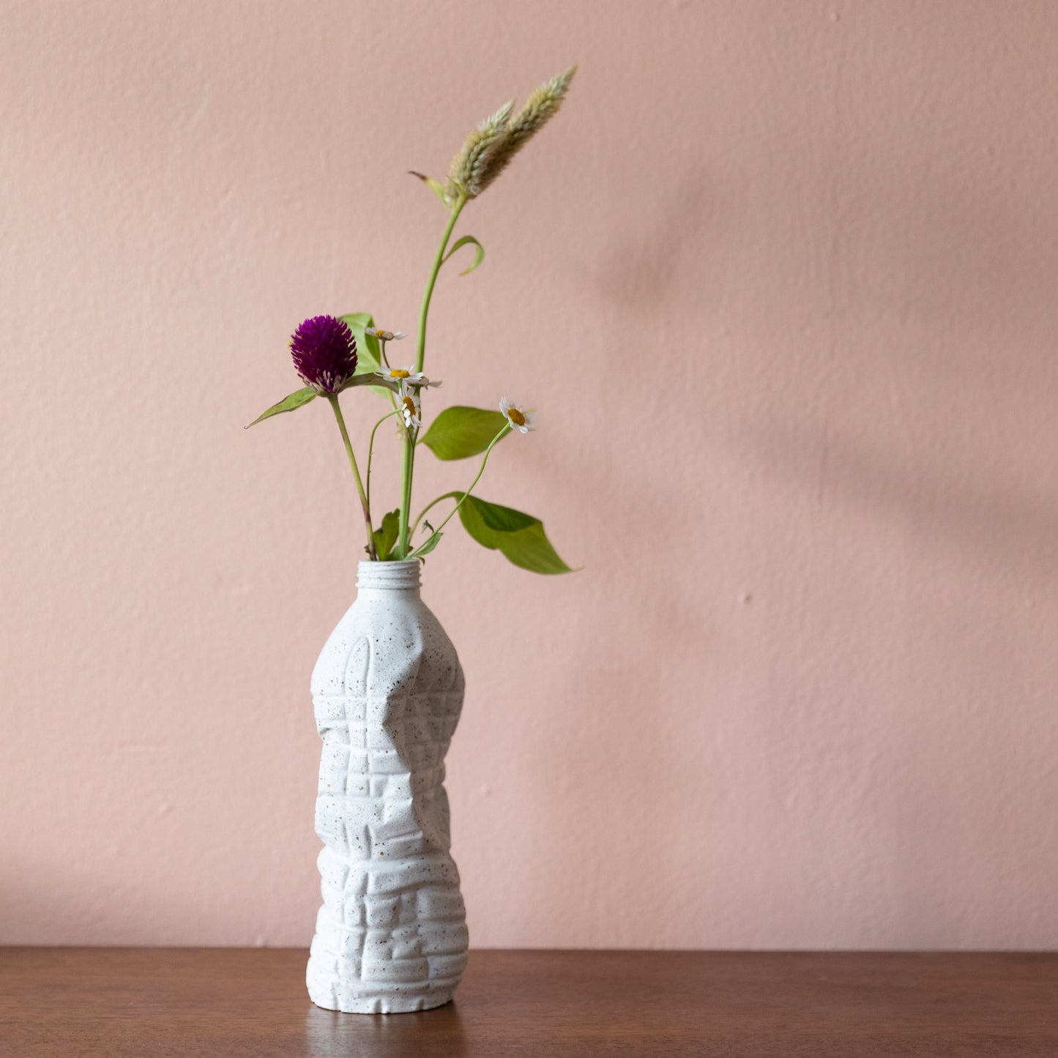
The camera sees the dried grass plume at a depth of 74.5 centimeters.
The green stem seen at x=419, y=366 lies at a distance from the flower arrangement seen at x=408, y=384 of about 1.8 centimeters.
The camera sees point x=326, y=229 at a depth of 84.5 centimeters.
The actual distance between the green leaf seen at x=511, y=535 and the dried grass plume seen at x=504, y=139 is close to 17.6 centimeters.
